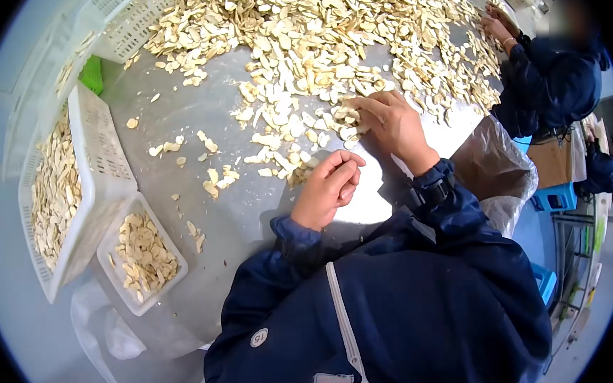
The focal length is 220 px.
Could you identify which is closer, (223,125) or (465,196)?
(465,196)

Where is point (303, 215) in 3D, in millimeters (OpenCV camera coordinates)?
(-4, 36, 326)

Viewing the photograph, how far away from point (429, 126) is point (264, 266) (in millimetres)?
420

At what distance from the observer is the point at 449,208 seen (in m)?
0.31

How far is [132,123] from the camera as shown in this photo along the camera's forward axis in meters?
0.37

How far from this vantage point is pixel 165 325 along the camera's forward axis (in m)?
0.38

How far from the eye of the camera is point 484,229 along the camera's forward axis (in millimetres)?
257

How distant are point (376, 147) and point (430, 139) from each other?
128 mm

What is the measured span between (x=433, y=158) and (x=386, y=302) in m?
0.24

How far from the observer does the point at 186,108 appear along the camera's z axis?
0.38 m

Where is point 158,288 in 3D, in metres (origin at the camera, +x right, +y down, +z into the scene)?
(-0.322, 0.215, 0.364)

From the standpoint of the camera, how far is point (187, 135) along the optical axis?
38.4 cm

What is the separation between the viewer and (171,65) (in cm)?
37.5

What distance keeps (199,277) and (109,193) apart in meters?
0.25

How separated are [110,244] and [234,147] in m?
0.40

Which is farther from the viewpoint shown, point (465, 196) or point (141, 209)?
point (141, 209)

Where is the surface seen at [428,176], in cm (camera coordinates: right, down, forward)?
(19.2, -2.3, 30.4)

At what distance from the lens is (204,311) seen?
0.39 meters

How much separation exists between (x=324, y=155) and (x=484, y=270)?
0.32 metres

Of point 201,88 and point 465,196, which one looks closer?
point 465,196

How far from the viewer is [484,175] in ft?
2.26
